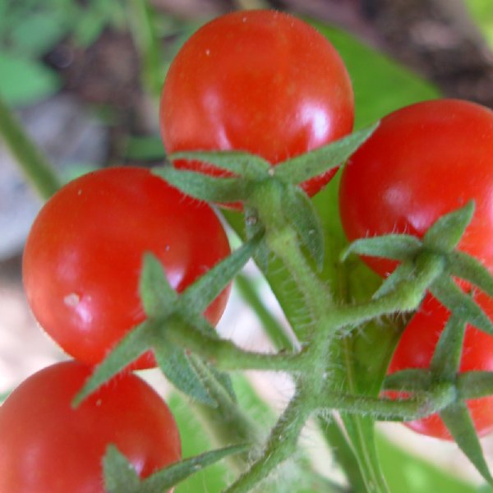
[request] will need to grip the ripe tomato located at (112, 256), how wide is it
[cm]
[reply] 1.9
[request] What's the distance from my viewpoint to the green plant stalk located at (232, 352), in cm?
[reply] 9.1
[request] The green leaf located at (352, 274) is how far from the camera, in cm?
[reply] 11.8
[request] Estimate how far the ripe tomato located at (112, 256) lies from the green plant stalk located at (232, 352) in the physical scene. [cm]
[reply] 2.0
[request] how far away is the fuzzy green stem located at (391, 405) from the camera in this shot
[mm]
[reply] 97
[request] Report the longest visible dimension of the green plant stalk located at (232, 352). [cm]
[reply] 1.2
